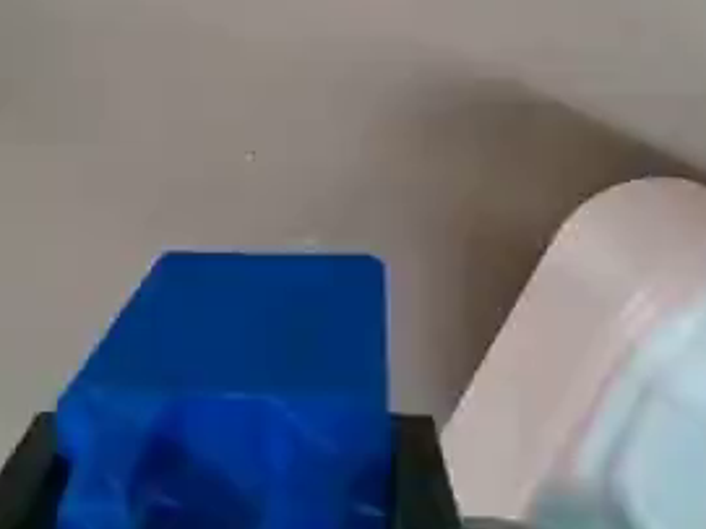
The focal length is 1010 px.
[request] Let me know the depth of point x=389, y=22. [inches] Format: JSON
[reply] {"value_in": 15.8}
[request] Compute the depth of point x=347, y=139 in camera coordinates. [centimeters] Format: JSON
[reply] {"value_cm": 41.9}
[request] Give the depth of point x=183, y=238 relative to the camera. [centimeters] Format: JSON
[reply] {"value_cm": 43.2}
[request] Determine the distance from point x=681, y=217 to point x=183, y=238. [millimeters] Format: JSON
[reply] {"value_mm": 200}
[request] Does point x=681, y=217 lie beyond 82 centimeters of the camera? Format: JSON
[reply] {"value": false}
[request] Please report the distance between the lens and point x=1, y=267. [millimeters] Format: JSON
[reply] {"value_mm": 432}
